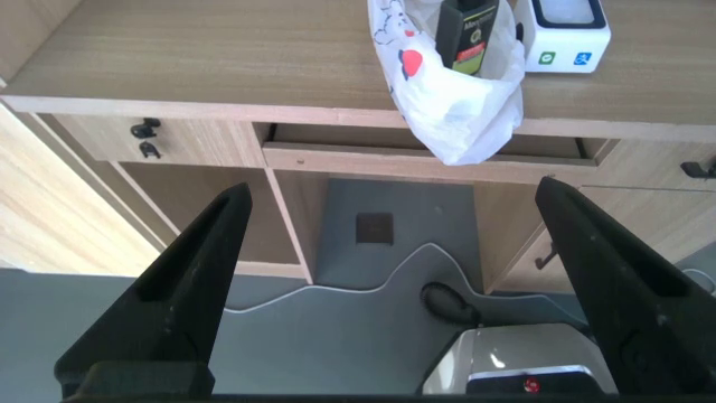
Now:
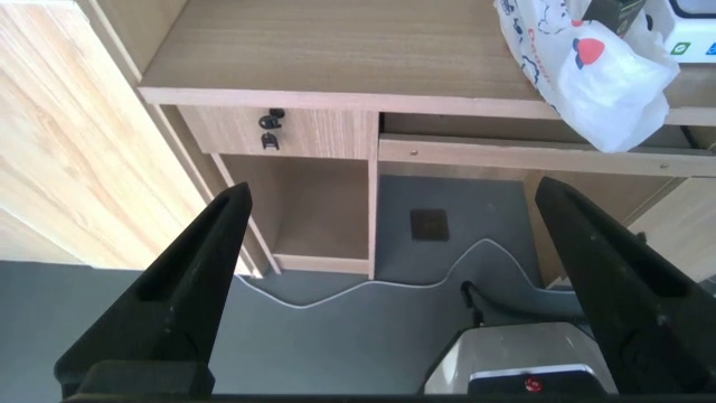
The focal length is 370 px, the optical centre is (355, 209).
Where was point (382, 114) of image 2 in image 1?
[260, 123]
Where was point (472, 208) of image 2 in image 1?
[419, 212]
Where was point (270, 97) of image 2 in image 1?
[135, 107]
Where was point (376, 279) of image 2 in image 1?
[315, 283]
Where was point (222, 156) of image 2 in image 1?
[120, 163]
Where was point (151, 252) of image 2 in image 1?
[78, 255]
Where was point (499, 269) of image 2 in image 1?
[440, 274]
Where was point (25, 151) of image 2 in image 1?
out of view
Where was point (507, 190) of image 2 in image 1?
[455, 194]
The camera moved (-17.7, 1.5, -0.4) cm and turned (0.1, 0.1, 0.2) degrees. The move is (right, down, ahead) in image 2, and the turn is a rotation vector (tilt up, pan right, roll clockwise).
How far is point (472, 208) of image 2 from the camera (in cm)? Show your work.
Match in image 1: (419, 212)
Lens distortion: small
Corrected for the turn = (419, 212) rotated by (-0.1, -0.1, -0.2) degrees = (418, 212)
Disparity in x = 418 - 472 = -54 px
Pixels from centre = 418 - 355 = 63 px
Depth = (focal length · move right - pixels from centre · move ahead) / disparity = (370 · (-17.7) - 63 · (-0.4)) / (-54) = (-6549 - (-25.2)) / (-54) = -6523.8 / (-54) = 120.8 cm
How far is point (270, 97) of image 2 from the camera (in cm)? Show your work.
Match in image 1: (135, 107)
Lens distortion: small
Corrected for the turn = (135, 107) rotated by (-0.1, -0.1, -0.2) degrees = (134, 108)
Disparity in x = 134 - 270 = -136 px
Pixels from centre = 134 - 355 = -221 px
Depth = (focal length · move right - pixels from centre · move ahead) / disparity = (370 · (-17.7) - (-221) · (-0.4)) / (-136) = (-6549 - 88.4) / (-136) = -6637.4 / (-136) = 48.8 cm
